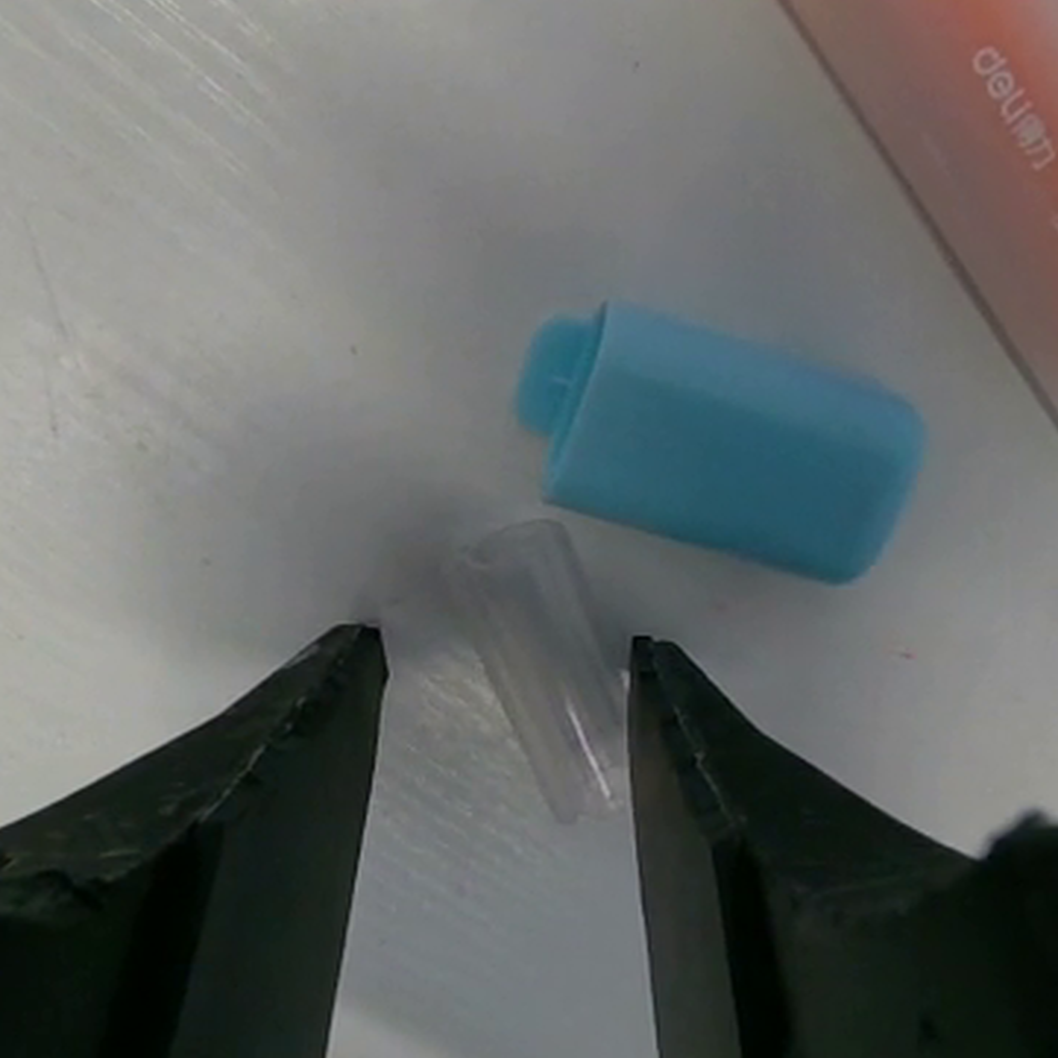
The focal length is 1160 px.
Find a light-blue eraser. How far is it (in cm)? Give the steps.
Location: (690, 432)
Edge pixels: (520, 383), (908, 497)
Size in pixels = √((908 - 520)² + (497 - 383)²) = 404 px
Actual size ≈ 4.6 cm
Depth = focal length · actual size / size in pixels = 1160 · 4.6 / 404 = 13.2 cm
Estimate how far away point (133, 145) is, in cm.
12.5
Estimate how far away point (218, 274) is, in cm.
13.1
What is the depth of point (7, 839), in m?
0.080
